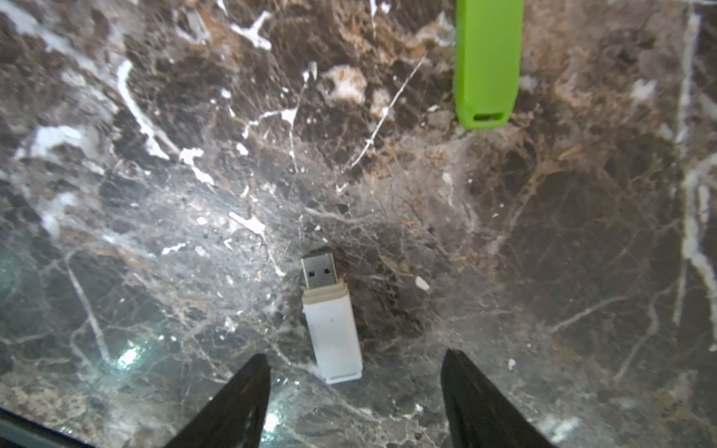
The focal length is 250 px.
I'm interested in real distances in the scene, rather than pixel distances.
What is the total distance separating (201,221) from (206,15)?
0.220ft

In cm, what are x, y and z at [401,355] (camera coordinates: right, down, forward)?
(2.0, 5.5, 11.2)

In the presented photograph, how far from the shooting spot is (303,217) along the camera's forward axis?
9.8 cm

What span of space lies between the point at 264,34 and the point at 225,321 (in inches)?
4.11

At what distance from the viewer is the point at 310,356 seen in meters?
0.111

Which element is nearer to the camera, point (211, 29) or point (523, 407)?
point (211, 29)

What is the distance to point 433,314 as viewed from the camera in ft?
0.354

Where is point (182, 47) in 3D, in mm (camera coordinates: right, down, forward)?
(-60, -56, 86)

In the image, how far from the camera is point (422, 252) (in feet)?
0.336

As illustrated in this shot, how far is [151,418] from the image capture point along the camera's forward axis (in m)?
0.116

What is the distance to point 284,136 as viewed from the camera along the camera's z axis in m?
0.092

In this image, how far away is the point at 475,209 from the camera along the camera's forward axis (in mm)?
99

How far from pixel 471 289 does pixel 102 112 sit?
0.504ft

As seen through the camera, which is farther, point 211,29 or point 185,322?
point 185,322

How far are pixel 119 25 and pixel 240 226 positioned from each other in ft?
0.240

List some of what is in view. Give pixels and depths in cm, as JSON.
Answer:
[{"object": "white USB drive", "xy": [331, 329], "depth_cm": 9.9}]

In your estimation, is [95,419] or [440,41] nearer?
[440,41]

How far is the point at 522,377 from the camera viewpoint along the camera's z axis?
0.115 metres
